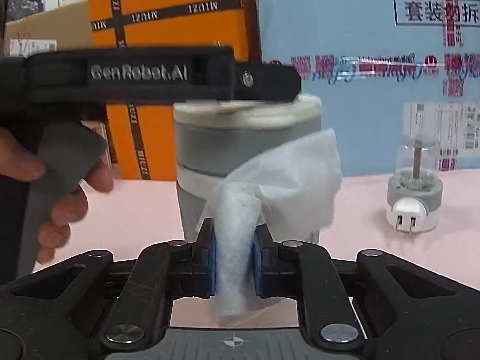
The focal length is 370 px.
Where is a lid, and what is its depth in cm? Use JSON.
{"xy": [235, 115], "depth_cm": 16.6}
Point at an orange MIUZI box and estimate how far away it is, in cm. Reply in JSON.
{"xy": [197, 2], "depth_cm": 42.7}
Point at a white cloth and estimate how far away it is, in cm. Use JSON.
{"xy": [289, 187], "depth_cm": 13.9}
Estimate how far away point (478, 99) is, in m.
0.405
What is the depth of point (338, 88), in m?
0.446
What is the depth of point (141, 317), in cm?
6.2
